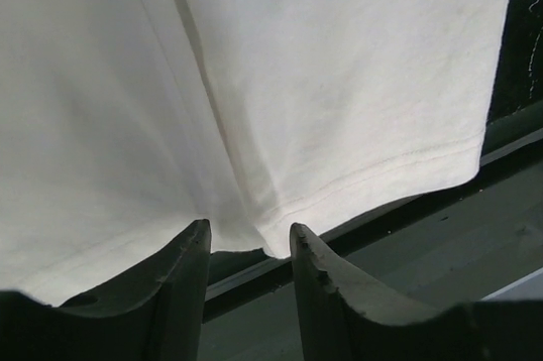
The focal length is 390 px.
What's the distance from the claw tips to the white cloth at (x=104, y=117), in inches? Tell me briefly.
The white cloth at (x=104, y=117) is 2.6 in away.
